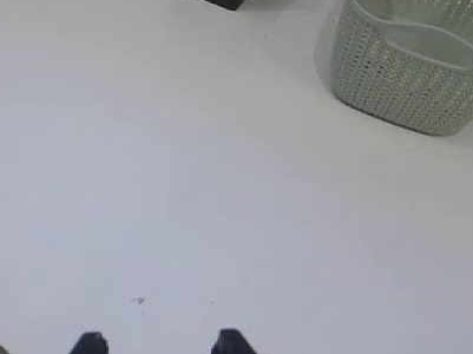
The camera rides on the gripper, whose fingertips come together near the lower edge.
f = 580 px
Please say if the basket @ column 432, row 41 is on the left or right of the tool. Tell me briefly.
Looks like right.

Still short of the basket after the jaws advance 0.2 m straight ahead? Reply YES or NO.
YES

